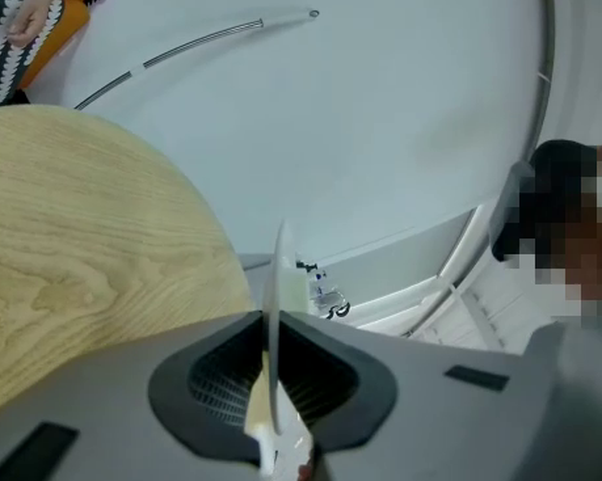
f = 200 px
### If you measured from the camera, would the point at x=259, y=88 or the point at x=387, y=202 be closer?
The closer one is the point at x=259, y=88.

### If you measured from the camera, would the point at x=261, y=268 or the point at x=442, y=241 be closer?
The closer one is the point at x=261, y=268.

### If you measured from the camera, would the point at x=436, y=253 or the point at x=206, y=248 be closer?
The closer one is the point at x=206, y=248.

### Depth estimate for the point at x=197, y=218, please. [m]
Maybe 0.31 metres.

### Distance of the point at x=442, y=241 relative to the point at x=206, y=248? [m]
Estimated: 2.15 metres.

